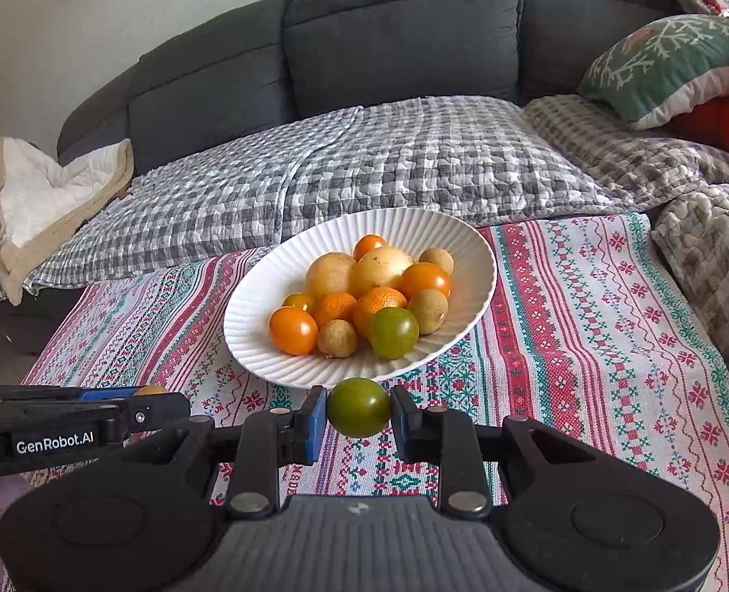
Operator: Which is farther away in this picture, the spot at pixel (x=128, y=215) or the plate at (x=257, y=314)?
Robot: The spot at pixel (x=128, y=215) is more distant.
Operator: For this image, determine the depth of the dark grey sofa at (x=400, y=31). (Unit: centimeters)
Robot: The camera is 67.5cm from the dark grey sofa at (x=400, y=31).
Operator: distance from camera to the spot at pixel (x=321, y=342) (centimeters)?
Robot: About 24.1cm from the camera.
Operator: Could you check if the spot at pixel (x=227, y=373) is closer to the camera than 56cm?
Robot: Yes
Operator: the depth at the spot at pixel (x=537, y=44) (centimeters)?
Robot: Estimated at 61.4cm.
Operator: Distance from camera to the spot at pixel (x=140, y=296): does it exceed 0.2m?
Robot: Yes
